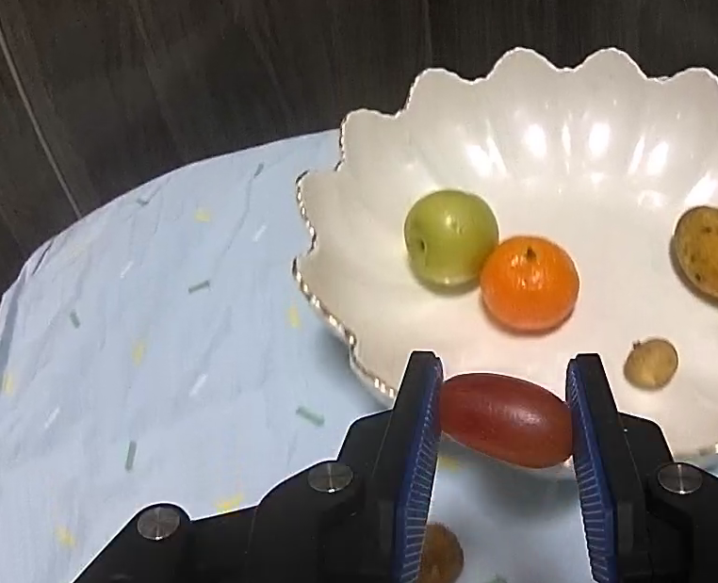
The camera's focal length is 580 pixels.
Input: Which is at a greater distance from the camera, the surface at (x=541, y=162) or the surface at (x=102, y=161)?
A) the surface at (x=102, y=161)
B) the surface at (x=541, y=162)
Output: A)
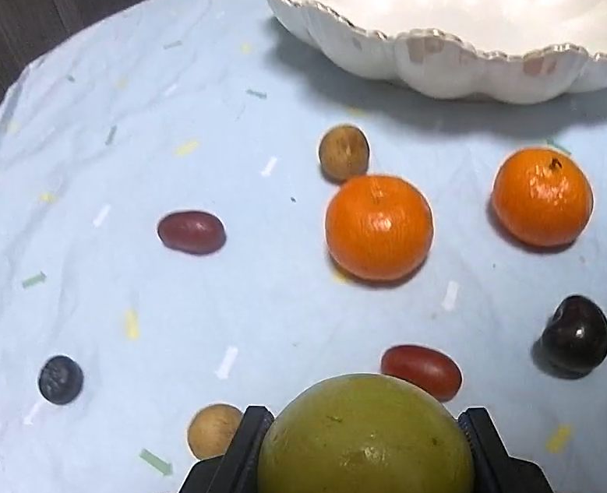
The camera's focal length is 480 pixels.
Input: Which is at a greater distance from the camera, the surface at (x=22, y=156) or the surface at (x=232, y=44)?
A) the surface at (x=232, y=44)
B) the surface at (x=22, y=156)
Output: A)
